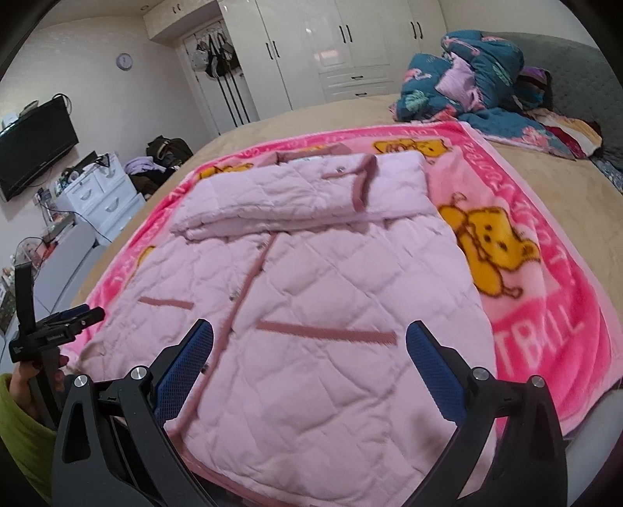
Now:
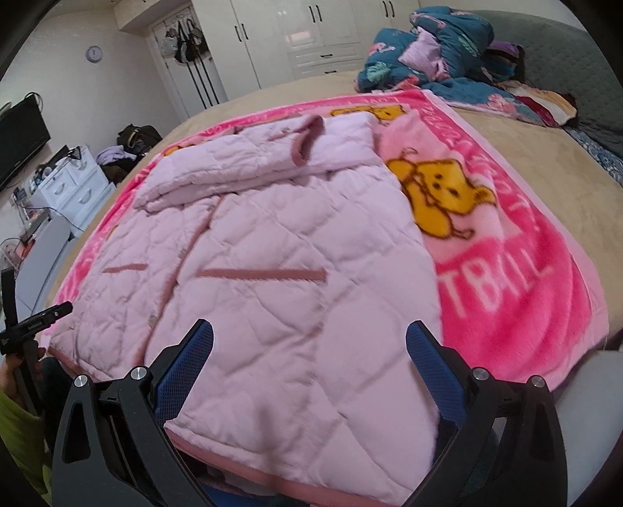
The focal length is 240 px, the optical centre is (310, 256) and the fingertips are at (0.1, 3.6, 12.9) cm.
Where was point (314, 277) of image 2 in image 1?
[385, 340]
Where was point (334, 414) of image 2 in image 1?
[409, 469]
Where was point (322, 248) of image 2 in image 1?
[391, 309]
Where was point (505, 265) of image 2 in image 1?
[546, 324]
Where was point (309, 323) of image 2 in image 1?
[384, 387]
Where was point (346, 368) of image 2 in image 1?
[419, 428]
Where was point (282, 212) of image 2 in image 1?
[345, 263]
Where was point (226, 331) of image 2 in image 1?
[298, 391]
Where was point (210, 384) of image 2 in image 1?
[280, 441]
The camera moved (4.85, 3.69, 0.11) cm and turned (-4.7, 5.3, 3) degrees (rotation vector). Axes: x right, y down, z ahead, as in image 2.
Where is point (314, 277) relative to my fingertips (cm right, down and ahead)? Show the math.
Match in image 1: (385, 340)
Lens distortion: too large to triangulate
Depth by eye ~ 20.5 cm
Right of the camera = (x - centre x) * depth / focal length = (314 - 310) * 20.5 / 240 = 0.3 cm
Down from the camera = (y - centre y) * depth / focal length = (277 - 256) * 20.5 / 240 = 1.8 cm
Offset = (right, down, depth) - fingertips = (0.3, 1.8, 20.5) - (0.1, 3.6, 12.9) = (0.2, -1.8, 7.6) cm
Would the fingertips close on that exact spot? no
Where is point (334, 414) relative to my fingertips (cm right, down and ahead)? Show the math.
Match in image 1: (409, 469)
Lens distortion: too large to triangulate
Depth by eye ~ 11.7 cm
Right of the camera ~ 1.4 cm
Down from the camera ~ 9.2 cm
Offset = (right, down, depth) - fingertips = (1.4, 9.2, 11.7) - (0.1, 3.6, 12.9) = (1.3, 5.6, -1.2) cm
Would the fingertips close on that exact spot? no
